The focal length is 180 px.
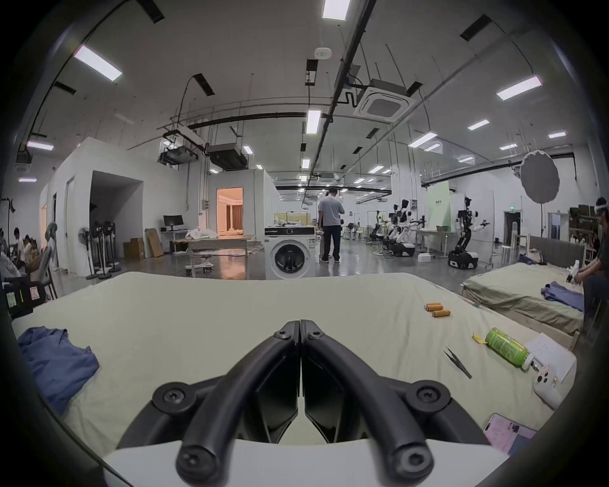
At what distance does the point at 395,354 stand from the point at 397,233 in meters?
5.182

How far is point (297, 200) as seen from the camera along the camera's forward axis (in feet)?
26.861

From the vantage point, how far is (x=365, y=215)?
7.874 metres

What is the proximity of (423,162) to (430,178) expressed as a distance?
41.61 inches

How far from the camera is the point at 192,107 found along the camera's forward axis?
171.12 inches

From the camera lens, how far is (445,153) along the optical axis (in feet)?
22.570

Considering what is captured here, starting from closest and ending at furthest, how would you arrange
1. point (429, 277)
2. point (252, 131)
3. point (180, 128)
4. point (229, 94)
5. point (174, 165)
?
point (429, 277)
point (180, 128)
point (229, 94)
point (174, 165)
point (252, 131)

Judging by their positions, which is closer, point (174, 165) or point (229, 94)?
point (229, 94)

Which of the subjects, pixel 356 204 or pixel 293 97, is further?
pixel 356 204

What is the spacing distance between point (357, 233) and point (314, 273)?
6287mm

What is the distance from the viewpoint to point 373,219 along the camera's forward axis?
26.070 ft

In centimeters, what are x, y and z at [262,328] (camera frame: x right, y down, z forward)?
(-12.9, 25.8, 50.4)

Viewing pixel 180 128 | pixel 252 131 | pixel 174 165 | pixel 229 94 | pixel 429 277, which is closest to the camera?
pixel 429 277

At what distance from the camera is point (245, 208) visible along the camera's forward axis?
6.769m

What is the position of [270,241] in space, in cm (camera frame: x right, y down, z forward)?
(-39.2, -2.6, 203.2)

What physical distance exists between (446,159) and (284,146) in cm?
880.6

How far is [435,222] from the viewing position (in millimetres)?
4437

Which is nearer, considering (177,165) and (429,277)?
(429,277)

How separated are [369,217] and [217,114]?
25.263 ft

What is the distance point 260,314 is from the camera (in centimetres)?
59.3

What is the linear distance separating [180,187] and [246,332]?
7.308m

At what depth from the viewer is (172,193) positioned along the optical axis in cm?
521.1

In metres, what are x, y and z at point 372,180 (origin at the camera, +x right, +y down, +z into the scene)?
(3.386, -3.144, 8.219)
